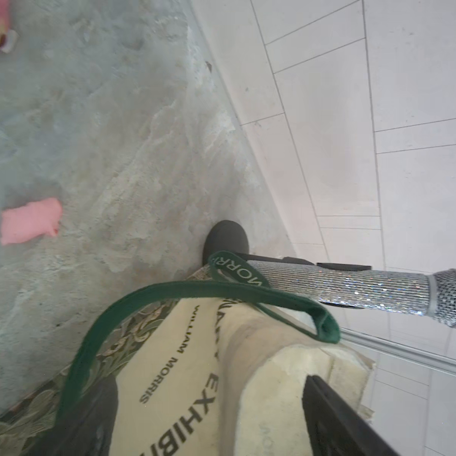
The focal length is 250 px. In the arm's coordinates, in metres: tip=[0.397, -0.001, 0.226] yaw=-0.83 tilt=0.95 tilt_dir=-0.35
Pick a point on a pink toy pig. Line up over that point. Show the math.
Pink toy pig: pixel (32, 220)
Going straight down, the gripper lands at: (31, 285)
Error right in the picture ≈ -0.002 m
Error up in the picture ≈ 0.054 m
Picture right, in the arm's axes = (cos(yaw), sin(yaw)) = (cos(-0.83), sin(-0.83)) = (0.675, -0.738)
Picture up, in the arm's axes = (-sin(yaw), cos(yaw)) = (0.738, 0.675)
Move = error right · picture right + error up · picture up = -0.002 · (0.675, -0.738) + 0.054 · (0.738, 0.675) = (0.039, 0.038) m
New position = tip + move = (0.397, -0.001) + (0.039, 0.038) = (0.436, 0.037) m
Length of the move = √(0.039² + 0.038²) = 0.054 m
Lined up before moving (within 0.02 m)? 0.054 ≥ 0.02, so no
